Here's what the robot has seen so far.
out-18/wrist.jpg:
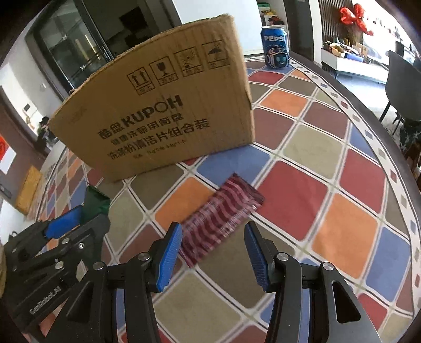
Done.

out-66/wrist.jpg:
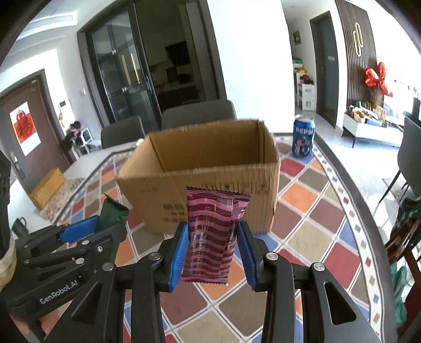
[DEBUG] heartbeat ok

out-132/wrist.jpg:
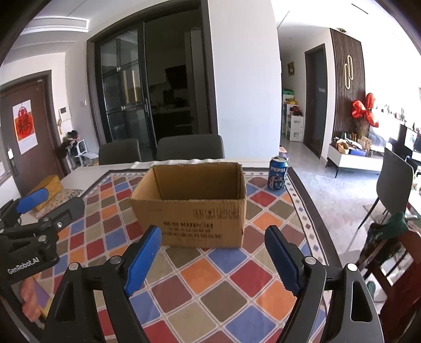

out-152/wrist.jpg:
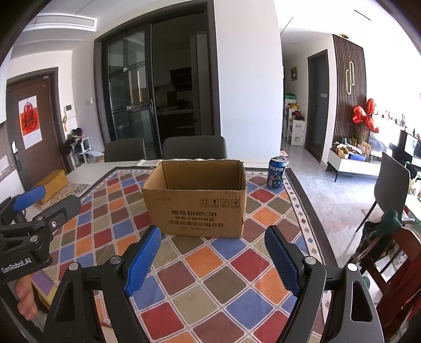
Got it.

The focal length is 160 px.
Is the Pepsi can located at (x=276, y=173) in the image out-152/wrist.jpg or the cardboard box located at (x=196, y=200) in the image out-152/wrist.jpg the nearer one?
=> the cardboard box
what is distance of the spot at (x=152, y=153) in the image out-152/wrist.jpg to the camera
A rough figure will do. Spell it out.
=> one hundred eighty-five centimetres
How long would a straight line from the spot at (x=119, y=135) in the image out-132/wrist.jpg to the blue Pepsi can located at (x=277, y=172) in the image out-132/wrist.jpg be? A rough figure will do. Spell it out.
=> one hundred ninety-six centimetres
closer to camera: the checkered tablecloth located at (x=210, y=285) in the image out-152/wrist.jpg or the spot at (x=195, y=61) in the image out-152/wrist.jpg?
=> the checkered tablecloth located at (x=210, y=285) in the image out-152/wrist.jpg
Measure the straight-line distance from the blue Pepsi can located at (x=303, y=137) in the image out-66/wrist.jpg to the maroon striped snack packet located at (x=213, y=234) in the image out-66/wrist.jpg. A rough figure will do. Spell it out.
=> thirty-eight centimetres
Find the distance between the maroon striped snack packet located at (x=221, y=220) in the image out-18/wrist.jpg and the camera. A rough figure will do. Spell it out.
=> fifteen centimetres
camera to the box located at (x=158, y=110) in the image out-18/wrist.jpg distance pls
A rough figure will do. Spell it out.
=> fourteen centimetres
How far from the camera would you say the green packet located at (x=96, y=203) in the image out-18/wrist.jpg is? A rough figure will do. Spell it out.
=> twelve centimetres
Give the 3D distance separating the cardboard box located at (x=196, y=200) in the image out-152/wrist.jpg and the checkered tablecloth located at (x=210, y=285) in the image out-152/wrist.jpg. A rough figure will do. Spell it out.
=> eighteen centimetres
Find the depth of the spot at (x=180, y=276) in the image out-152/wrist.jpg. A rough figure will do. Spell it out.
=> thirty centimetres
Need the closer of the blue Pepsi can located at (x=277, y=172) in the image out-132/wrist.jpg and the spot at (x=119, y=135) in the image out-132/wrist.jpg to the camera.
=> the blue Pepsi can located at (x=277, y=172) in the image out-132/wrist.jpg
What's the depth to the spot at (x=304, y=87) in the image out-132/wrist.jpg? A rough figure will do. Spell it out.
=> two hundred fifty-nine centimetres
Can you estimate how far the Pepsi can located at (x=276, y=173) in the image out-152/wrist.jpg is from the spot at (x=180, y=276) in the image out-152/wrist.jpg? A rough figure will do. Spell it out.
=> forty-four centimetres
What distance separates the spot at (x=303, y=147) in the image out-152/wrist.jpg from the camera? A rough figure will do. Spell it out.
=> three hundred twenty-eight centimetres
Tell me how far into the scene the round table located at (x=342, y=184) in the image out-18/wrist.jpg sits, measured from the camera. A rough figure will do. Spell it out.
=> thirteen centimetres
